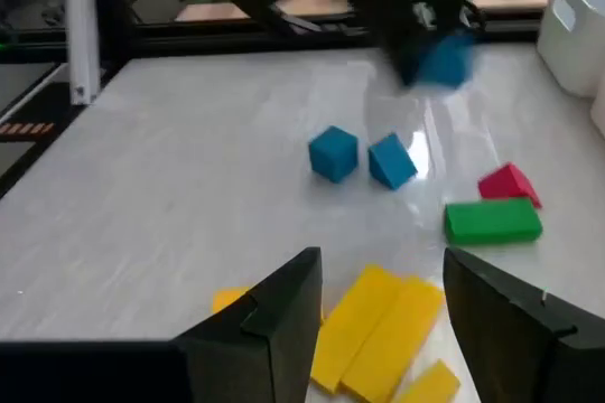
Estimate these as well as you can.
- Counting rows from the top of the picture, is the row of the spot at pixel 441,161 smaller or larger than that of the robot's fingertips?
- The row number is smaller for the spot at pixel 441,161.
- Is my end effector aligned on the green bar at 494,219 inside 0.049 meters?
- Nope.
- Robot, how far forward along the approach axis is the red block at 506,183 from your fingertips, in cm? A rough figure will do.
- 16 centimeters from the fingertips.
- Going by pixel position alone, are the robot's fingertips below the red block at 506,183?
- Yep.
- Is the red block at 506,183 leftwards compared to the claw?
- Nope.
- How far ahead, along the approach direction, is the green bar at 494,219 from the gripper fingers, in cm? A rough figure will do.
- Still 13 centimeters.
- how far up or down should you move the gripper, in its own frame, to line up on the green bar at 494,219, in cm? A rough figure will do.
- Shift 4 centimeters down.
